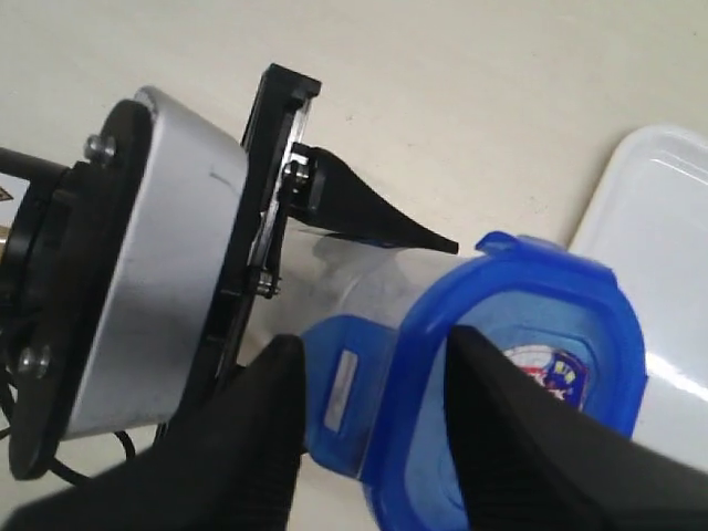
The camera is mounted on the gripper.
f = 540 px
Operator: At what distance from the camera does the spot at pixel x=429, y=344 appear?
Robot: 114 millimeters
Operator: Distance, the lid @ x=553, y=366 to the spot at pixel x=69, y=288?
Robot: 110 millimeters
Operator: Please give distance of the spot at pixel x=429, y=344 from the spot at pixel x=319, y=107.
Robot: 217 millimeters
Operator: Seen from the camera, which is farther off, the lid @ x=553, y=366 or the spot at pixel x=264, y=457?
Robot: the lid @ x=553, y=366
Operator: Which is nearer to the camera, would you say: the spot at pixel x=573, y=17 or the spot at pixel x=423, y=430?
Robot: the spot at pixel x=423, y=430
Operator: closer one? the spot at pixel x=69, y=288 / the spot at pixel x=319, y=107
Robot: the spot at pixel x=69, y=288
